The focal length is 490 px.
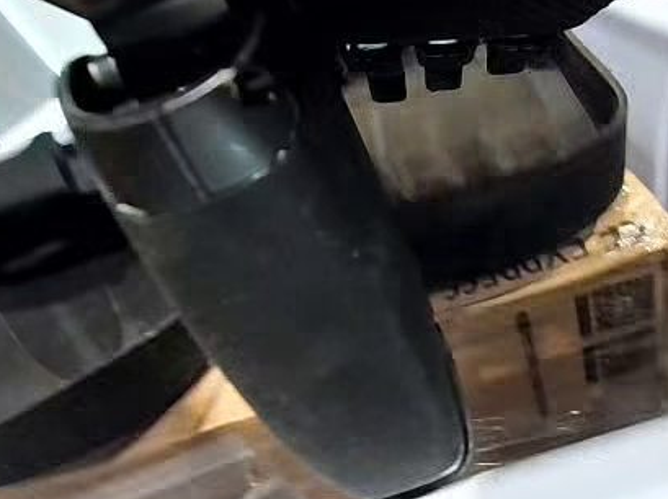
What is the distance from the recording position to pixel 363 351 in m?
0.071

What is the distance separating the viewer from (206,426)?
0.704ft

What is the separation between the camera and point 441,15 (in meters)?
0.059

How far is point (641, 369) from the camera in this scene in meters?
0.167

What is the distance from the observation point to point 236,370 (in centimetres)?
7.3

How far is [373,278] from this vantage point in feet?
0.223

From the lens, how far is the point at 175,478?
233 mm

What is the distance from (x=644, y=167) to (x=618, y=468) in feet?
0.462

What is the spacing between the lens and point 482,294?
15.2 centimetres

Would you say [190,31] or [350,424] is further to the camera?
[350,424]

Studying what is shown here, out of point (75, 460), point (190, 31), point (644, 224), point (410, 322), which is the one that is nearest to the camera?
point (190, 31)

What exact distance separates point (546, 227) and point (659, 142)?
2.38 inches

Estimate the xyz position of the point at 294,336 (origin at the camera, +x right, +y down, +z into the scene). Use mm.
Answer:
(-5, 11, 68)

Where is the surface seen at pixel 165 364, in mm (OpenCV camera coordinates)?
(-69, 47, 218)

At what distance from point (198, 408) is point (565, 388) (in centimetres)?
14.8

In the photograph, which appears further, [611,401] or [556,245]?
[611,401]

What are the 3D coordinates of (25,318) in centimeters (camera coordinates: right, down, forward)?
(-16.3, 3.6, 29.0)

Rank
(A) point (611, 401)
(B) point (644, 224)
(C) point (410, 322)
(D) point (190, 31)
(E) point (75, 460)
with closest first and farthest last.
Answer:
(D) point (190, 31) → (C) point (410, 322) → (B) point (644, 224) → (A) point (611, 401) → (E) point (75, 460)

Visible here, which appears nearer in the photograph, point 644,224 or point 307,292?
point 307,292

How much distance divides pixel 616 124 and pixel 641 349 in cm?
8.1

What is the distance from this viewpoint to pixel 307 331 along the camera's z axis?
0.221ft

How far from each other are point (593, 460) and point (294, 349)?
0.150 ft
